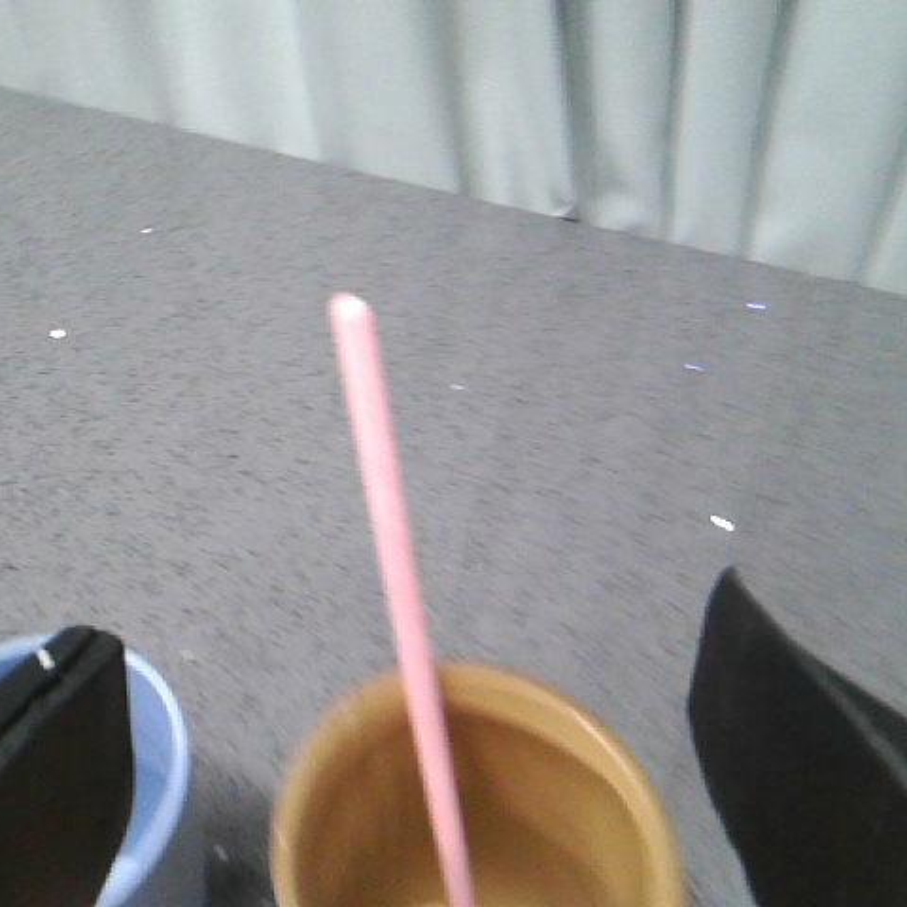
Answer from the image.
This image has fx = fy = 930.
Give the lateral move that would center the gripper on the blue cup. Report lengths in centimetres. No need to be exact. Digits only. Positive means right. -6
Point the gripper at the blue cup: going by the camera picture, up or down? down
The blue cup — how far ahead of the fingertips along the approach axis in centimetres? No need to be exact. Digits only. 7
